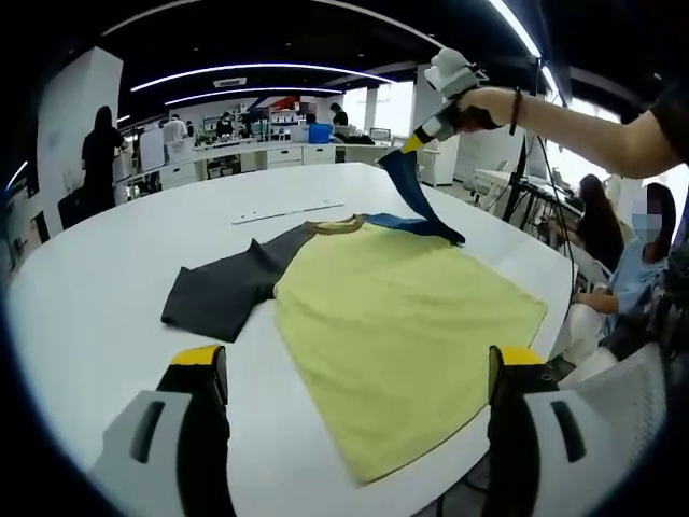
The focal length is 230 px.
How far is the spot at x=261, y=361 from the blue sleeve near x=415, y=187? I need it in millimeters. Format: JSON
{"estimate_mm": 365}
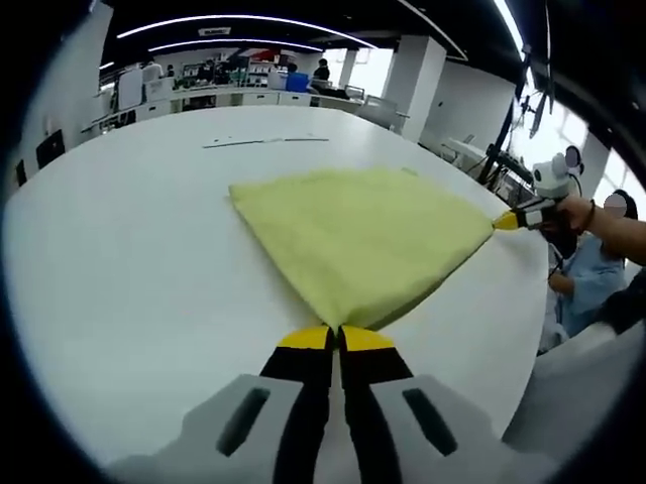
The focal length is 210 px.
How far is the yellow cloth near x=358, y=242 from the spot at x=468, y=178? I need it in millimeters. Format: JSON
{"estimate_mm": 579}
